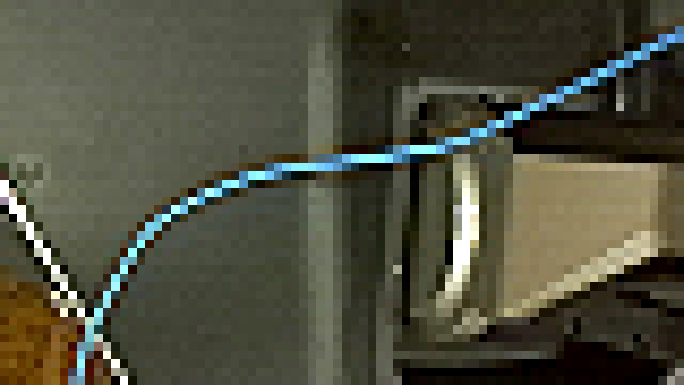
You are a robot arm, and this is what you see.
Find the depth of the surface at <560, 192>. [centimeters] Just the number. 32.0
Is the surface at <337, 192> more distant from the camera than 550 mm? Nope
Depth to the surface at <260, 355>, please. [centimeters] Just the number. 42.0
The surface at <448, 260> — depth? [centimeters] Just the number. 36.1
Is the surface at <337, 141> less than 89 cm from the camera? Yep
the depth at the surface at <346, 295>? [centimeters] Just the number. 43.1
